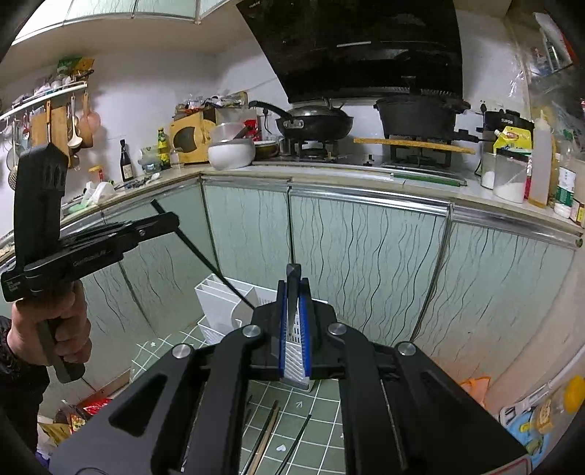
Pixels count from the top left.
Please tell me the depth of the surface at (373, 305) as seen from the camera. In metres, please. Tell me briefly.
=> Roughly 0.624 m from the viewpoint.
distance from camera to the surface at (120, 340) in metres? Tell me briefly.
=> Its depth is about 0.644 m.
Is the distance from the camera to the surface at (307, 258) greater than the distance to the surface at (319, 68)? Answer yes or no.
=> No
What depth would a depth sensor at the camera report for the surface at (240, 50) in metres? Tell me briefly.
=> It's roughly 1.132 m from the lens.
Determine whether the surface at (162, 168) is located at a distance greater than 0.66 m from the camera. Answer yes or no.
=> Yes
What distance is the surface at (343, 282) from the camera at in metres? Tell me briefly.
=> About 0.660 m from the camera.
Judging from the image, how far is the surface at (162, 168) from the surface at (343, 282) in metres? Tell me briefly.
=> Looks like 1.171 m.
